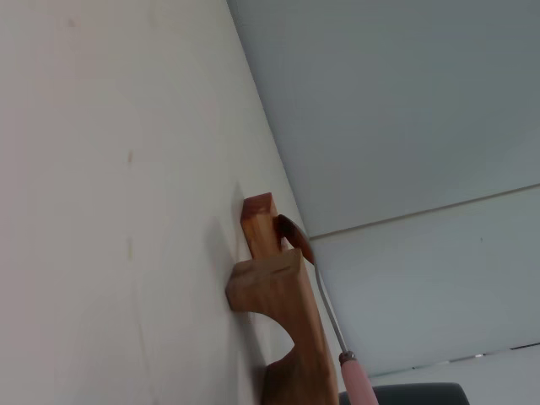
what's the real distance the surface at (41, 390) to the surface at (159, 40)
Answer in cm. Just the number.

15.5

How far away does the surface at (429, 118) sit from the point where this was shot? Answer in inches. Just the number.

20.7

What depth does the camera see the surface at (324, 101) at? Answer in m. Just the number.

0.510

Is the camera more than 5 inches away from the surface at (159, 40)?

Yes

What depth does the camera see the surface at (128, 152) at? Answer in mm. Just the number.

140

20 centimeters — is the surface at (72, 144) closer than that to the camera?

Yes

